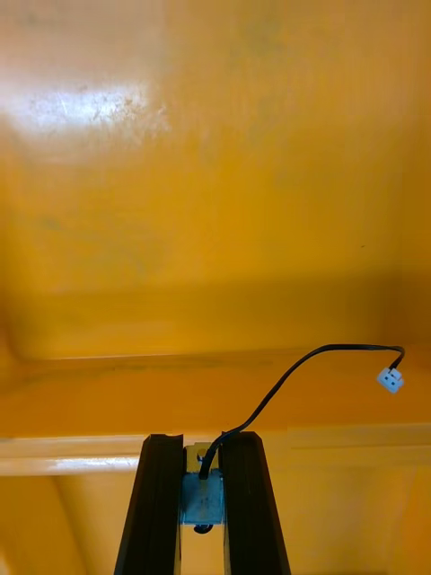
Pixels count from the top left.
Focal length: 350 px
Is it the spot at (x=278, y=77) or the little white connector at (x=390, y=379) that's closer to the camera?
The spot at (x=278, y=77)
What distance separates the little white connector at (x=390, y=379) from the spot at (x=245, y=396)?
Around 90 mm
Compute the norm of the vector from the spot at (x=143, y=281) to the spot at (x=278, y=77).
Around 138 mm
